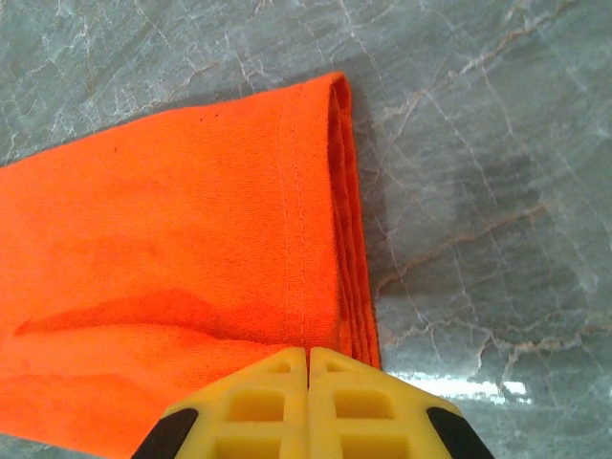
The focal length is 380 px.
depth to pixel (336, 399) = 2.7 inches.
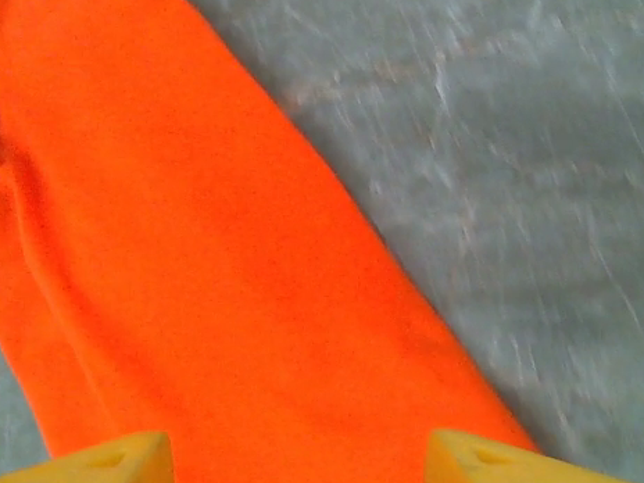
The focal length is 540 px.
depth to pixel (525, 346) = 6.8 inches.
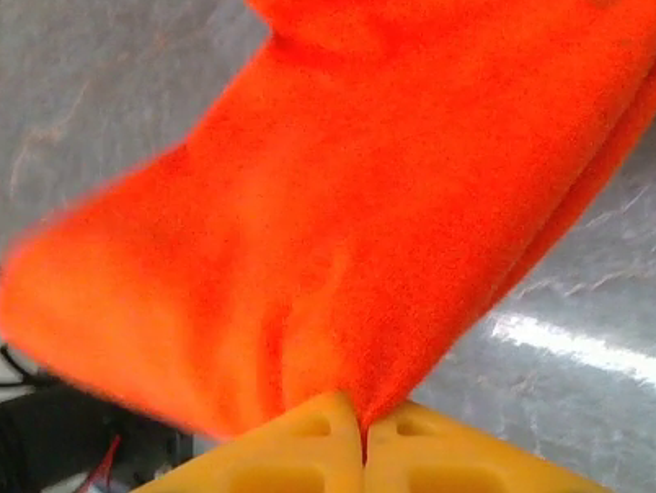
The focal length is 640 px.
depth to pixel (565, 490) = 2.6 inches.
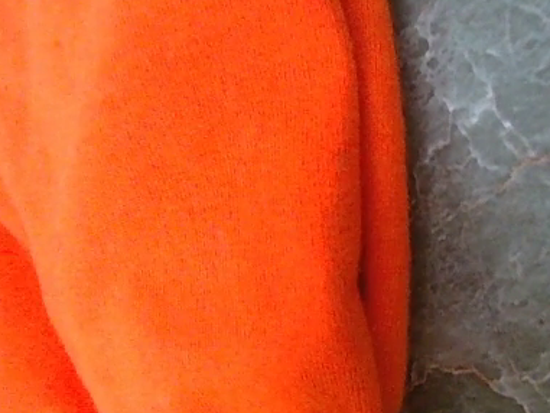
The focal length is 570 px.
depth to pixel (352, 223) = 3.1 inches.
